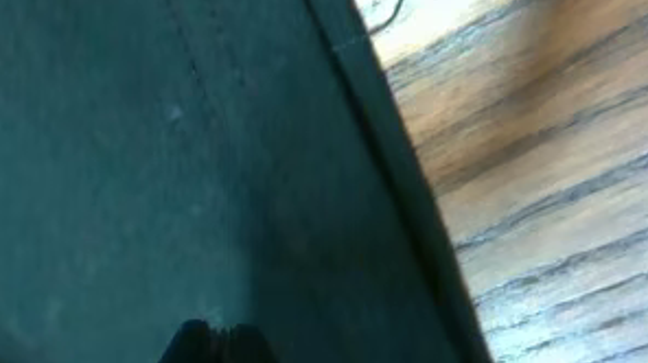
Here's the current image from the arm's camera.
<question>dist the surface at (x=495, y=254) to the surface at (x=206, y=178)?
1: 4.5 cm 2: 17.6 cm 3: 34.8 cm 4: 8.9 cm</question>
<answer>1</answer>
<question>Is the surface at (x=495, y=254) in excess of 30 cm from the lens?
1: Yes 2: No</question>
<answer>2</answer>
<question>At what distance from the camera does the surface at (x=465, y=125) appear?
1: 19.3 cm 2: 10.3 cm 3: 36.3 cm 4: 68.2 cm</question>
<answer>2</answer>
<question>What's the depth of the surface at (x=206, y=178) in this frame?
1: 23.9 cm 2: 11.5 cm</question>
<answer>2</answer>
<question>What distance is the surface at (x=305, y=224) from the camera at?
1: 11.5 cm 2: 4.8 cm 3: 7.4 cm 4: 3.1 cm</question>
<answer>1</answer>
<question>Is the separation between the surface at (x=259, y=27) and the camera under 4 cm?
1: Yes 2: No</question>
<answer>2</answer>
